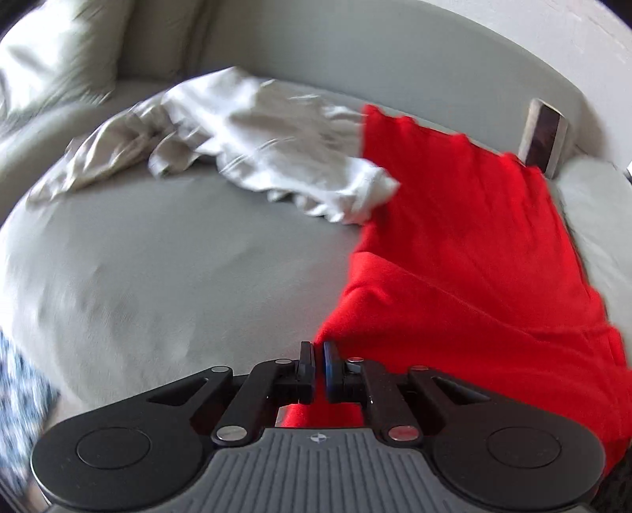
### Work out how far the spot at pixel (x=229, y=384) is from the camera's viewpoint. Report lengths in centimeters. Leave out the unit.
9

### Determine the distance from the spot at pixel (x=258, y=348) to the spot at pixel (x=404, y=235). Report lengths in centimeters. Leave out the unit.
17

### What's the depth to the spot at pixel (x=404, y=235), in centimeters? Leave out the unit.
27

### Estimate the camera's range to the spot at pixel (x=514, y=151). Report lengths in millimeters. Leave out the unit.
479

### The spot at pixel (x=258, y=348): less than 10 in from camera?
yep

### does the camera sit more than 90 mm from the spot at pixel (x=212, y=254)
yep

